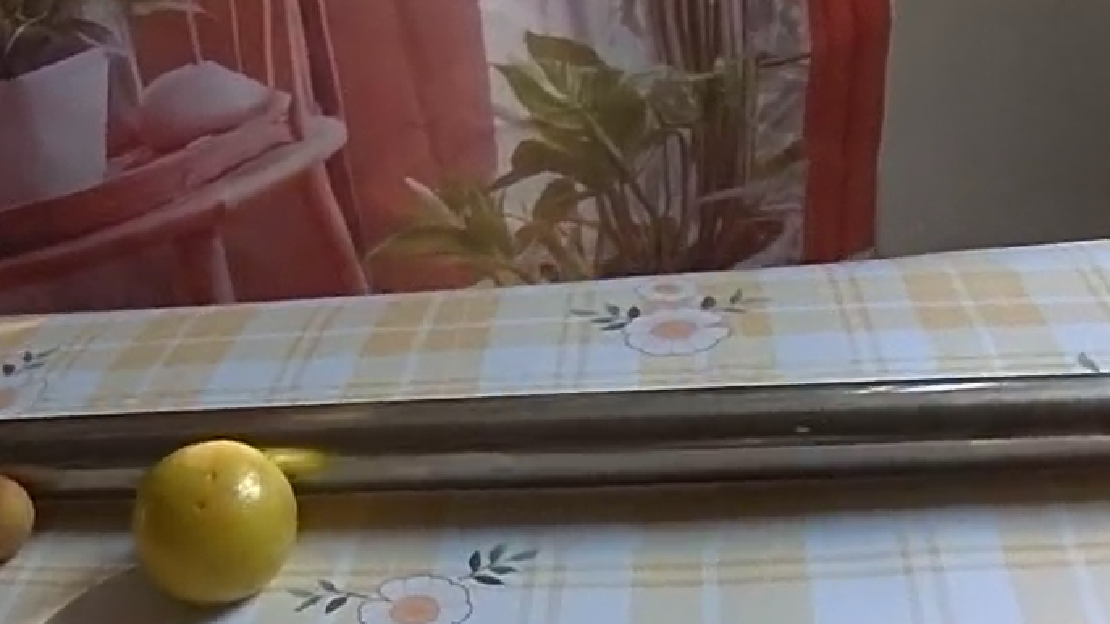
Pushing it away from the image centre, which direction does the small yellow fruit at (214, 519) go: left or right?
left
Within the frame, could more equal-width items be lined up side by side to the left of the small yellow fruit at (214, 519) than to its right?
no
